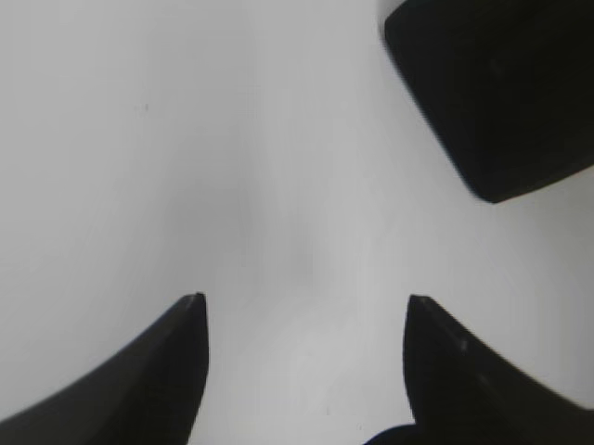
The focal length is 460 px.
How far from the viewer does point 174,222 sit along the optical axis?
0.31 meters

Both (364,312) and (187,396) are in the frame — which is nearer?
(187,396)

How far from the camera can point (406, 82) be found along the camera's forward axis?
320mm

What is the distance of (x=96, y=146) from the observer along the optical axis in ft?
1.02

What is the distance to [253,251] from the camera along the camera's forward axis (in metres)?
0.31

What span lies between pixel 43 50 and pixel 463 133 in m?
0.29

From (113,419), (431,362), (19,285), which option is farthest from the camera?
(19,285)

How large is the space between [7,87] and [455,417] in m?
0.34

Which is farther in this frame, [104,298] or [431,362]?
[104,298]

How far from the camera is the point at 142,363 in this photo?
3.28 inches

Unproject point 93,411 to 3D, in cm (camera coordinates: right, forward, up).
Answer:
(-3.0, 6.9, -3.0)

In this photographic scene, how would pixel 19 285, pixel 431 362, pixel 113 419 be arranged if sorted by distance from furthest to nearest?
pixel 19 285 > pixel 431 362 > pixel 113 419

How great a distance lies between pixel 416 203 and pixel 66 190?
0.24m

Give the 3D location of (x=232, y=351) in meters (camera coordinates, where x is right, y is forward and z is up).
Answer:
(-0.043, 0.307, -0.097)

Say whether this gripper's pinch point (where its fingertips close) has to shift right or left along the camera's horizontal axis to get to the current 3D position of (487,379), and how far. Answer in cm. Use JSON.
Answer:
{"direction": "right", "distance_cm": 3.1}

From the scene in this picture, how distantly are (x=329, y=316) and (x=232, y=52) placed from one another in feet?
0.64

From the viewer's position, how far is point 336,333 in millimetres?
310

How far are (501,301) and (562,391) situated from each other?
7.3 centimetres

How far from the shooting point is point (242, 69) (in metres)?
0.32

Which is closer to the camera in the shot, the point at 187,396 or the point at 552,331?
the point at 187,396

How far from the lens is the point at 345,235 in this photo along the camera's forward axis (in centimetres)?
31.5

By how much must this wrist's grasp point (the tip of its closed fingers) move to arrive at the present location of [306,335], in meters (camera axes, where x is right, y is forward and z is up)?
(0.004, 0.189, -0.055)

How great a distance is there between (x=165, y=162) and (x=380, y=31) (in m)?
0.18

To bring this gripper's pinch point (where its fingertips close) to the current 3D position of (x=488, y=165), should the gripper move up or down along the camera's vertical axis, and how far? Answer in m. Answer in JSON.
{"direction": "up", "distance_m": 0.058}

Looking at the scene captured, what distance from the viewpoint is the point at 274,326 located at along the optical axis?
30.9 centimetres

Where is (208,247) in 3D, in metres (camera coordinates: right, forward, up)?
(-0.060, 0.310, -0.028)

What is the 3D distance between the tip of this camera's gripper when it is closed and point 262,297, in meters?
0.19
